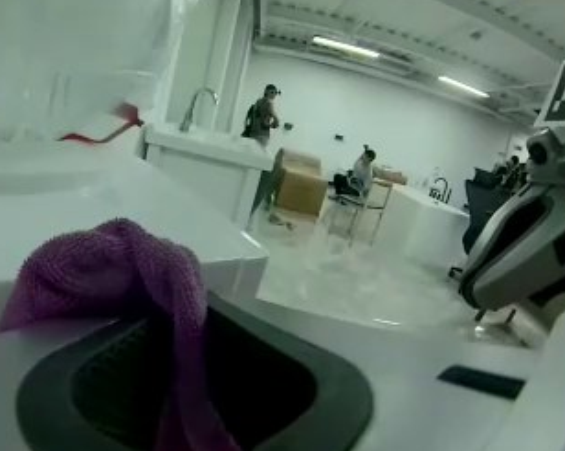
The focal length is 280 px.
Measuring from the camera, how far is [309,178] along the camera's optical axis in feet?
11.264

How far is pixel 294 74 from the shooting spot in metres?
4.541

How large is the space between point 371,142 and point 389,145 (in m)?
0.380

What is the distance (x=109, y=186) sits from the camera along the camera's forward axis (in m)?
0.156

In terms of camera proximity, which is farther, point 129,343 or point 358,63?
point 358,63

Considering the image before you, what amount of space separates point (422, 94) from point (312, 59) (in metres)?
2.260

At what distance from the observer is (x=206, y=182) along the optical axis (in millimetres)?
1076

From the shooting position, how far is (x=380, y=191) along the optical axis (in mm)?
3050

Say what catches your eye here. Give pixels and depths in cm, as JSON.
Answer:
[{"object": "cloth", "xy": [120, 275], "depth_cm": 8.3}]

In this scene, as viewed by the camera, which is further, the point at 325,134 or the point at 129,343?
the point at 325,134

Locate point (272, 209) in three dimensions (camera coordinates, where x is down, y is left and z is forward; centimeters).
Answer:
(-17.6, 11.1, 330.2)

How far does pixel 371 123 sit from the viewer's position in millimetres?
5058

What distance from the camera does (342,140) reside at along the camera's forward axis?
16.646ft

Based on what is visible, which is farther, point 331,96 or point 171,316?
point 331,96

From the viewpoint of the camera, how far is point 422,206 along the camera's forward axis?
3061 mm

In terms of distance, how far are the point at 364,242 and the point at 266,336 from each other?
3.335 metres

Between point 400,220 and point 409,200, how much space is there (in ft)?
0.755

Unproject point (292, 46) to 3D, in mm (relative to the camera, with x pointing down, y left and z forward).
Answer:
(-3047, -362, 4308)
